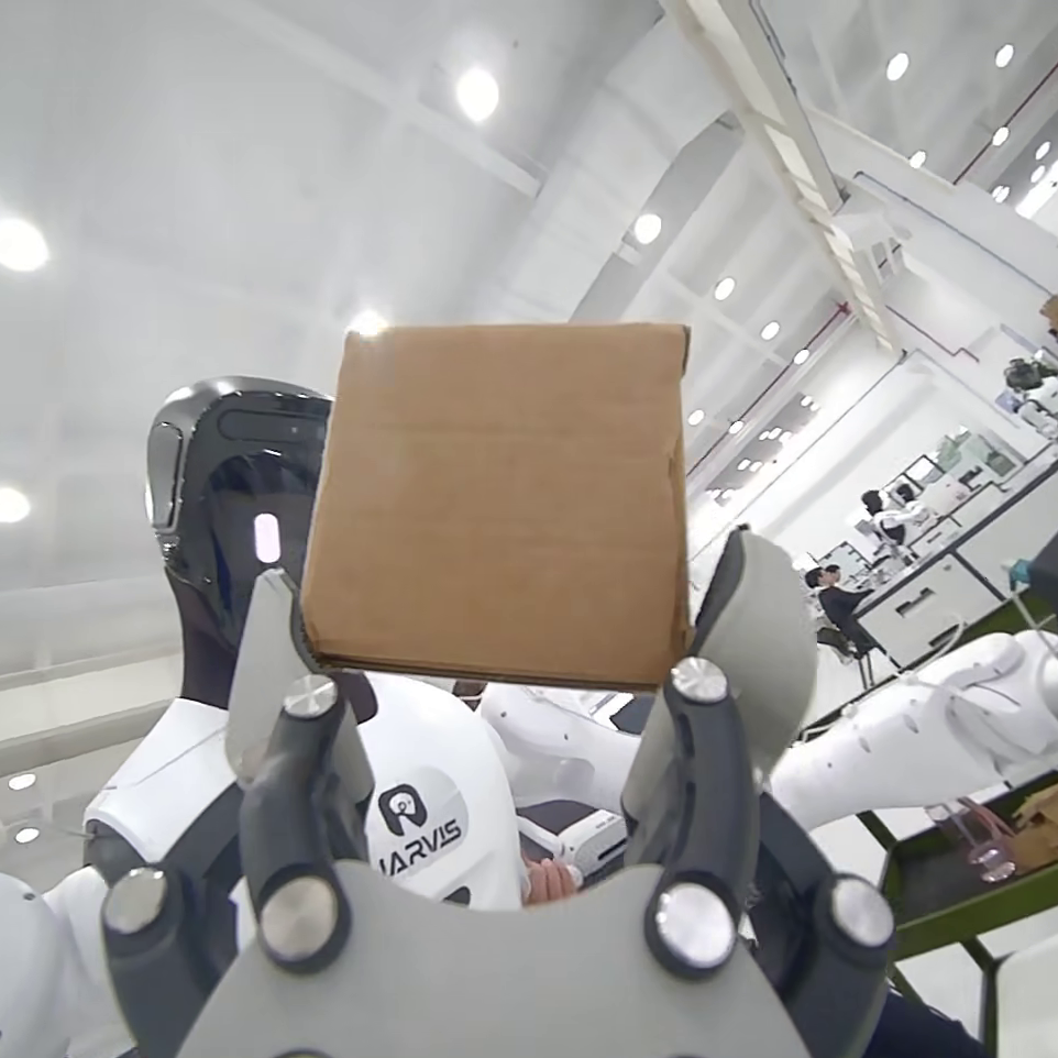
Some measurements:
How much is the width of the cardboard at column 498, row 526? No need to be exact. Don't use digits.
eight centimetres
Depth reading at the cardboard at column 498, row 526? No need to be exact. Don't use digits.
eleven centimetres
